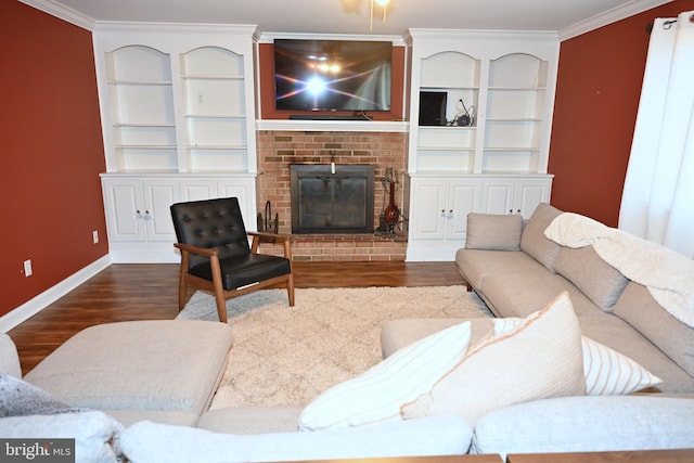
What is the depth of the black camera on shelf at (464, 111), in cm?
519.5
